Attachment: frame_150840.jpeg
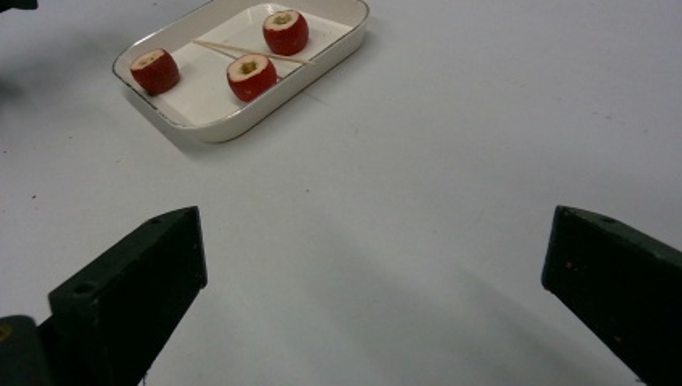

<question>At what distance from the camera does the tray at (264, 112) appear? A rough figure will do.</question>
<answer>202 mm.</answer>
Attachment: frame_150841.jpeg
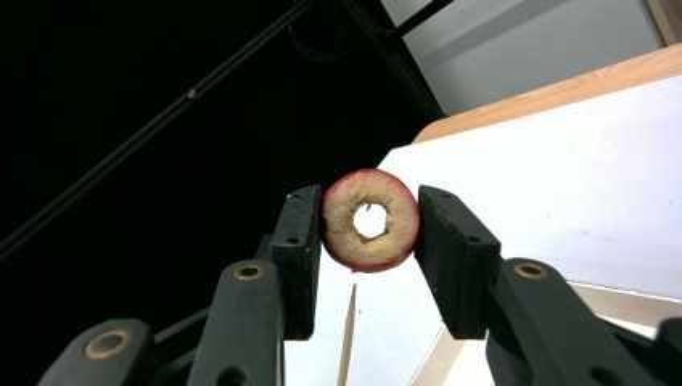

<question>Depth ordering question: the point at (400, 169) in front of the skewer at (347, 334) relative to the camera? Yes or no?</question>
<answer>No.</answer>
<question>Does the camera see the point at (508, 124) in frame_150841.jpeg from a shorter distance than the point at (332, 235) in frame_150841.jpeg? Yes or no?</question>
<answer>No.</answer>
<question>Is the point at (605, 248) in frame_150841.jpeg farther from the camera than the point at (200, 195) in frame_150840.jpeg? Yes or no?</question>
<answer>Yes.</answer>
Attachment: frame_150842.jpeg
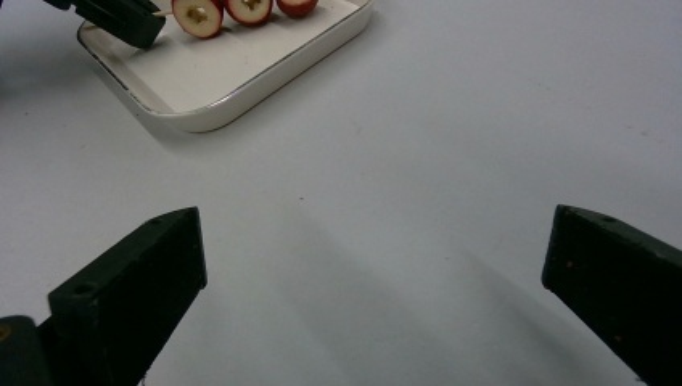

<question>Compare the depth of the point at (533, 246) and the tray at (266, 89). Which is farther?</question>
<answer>The tray at (266, 89).</answer>
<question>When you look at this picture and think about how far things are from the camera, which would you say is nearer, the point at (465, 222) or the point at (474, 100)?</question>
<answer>The point at (465, 222).</answer>
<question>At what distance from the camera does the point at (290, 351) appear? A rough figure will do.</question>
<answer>111 mm.</answer>
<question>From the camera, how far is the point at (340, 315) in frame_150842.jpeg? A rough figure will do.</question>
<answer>116 mm.</answer>
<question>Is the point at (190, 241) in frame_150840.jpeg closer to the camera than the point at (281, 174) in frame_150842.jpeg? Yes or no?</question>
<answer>Yes.</answer>
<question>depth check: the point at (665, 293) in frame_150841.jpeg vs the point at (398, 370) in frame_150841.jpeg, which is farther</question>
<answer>The point at (398, 370) in frame_150841.jpeg.</answer>
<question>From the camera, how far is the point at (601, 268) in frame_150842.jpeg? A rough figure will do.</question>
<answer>73 mm.</answer>
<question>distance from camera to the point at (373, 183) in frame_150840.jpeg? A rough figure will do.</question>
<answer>161 mm.</answer>
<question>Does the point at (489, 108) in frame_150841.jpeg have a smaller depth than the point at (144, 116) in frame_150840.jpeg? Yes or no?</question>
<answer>No.</answer>
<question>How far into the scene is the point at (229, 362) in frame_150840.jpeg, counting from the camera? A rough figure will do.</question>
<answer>124 mm.</answer>
